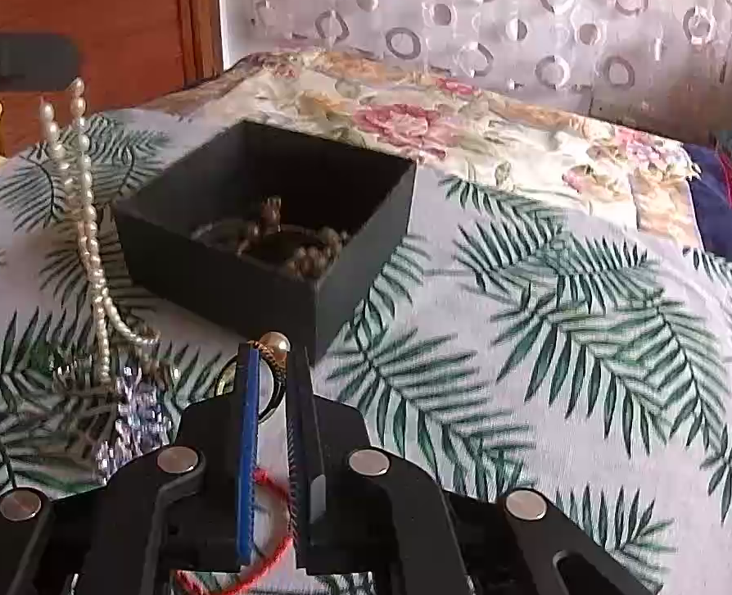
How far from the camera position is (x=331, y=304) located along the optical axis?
0.232m

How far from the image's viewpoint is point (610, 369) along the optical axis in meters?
0.257

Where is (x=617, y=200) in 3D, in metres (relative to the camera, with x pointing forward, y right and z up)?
(0.964, 0.543, 0.185)

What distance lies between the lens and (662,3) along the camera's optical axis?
1.474 m

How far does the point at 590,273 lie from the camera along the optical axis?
317 mm

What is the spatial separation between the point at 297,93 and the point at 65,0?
628 mm

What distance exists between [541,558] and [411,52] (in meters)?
2.202

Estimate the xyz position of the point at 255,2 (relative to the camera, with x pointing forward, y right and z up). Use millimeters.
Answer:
(2015, -475, 1363)

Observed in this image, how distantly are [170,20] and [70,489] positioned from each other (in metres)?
1.336

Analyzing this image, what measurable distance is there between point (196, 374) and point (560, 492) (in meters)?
0.181

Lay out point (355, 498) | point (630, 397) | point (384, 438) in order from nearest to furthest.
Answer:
1. point (355, 498)
2. point (384, 438)
3. point (630, 397)

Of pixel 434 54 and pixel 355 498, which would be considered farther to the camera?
pixel 434 54

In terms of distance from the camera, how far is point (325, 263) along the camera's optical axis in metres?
0.270

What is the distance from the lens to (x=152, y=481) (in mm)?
72

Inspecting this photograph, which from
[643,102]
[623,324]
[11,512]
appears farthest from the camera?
[643,102]

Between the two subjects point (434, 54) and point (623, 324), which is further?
point (434, 54)

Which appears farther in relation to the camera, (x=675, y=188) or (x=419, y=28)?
(x=419, y=28)

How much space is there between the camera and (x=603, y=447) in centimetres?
22.0

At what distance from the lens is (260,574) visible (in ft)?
0.551

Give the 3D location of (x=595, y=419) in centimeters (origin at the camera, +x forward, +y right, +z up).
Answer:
(23.2, 11.8, -6.3)

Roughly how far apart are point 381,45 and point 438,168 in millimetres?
1308

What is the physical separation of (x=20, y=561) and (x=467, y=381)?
219 mm

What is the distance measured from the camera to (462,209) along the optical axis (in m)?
0.361
